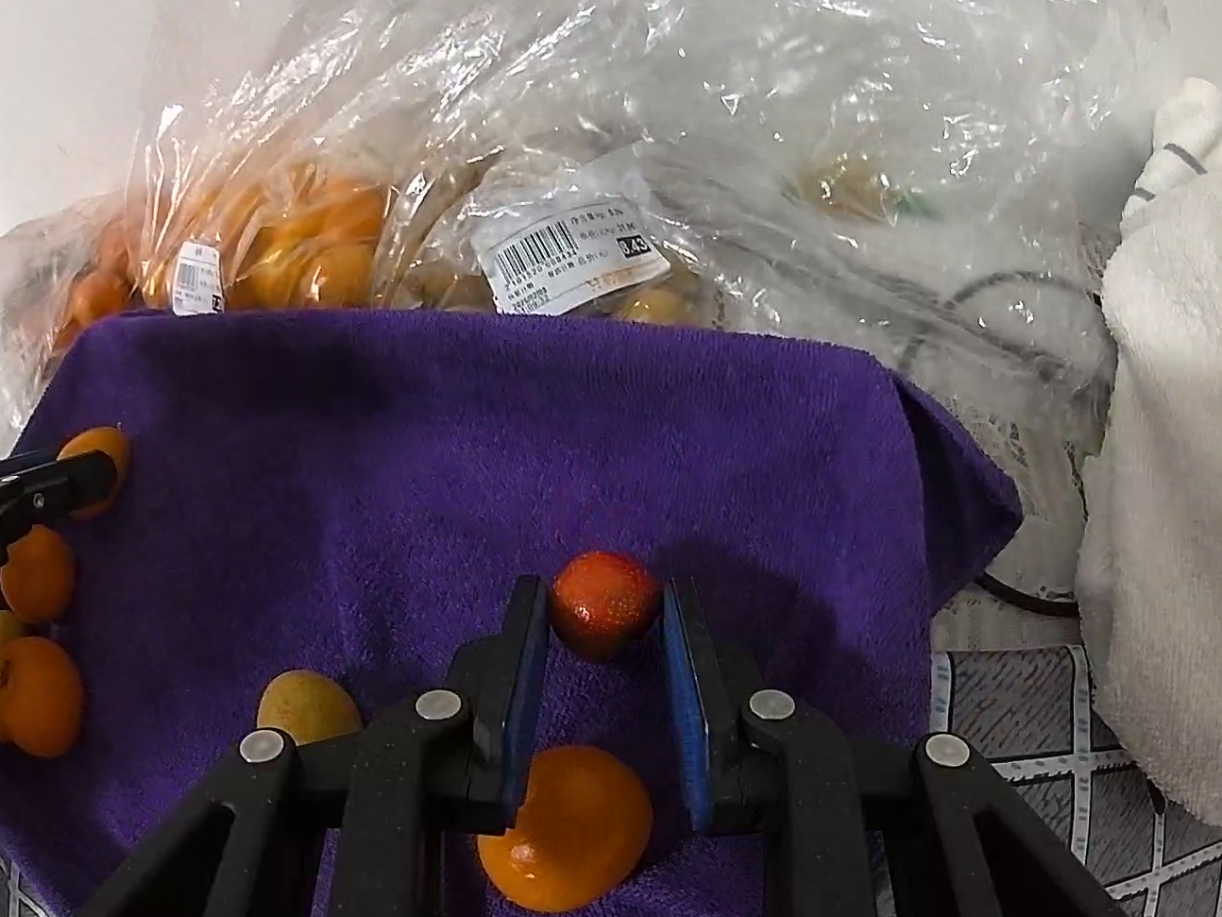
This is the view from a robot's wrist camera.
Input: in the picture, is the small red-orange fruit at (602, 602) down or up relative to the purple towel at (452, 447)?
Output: down
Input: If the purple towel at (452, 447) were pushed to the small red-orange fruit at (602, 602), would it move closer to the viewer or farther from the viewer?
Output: closer
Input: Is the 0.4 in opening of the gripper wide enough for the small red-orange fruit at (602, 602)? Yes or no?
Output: no
